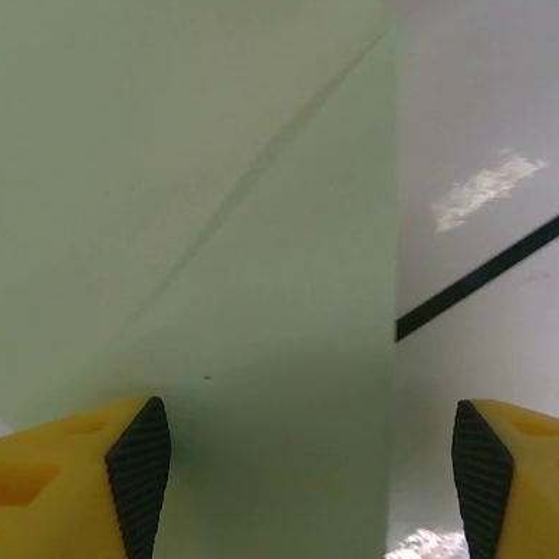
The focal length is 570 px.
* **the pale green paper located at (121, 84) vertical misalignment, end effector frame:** up: 43 mm
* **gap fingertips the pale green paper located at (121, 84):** 82 mm
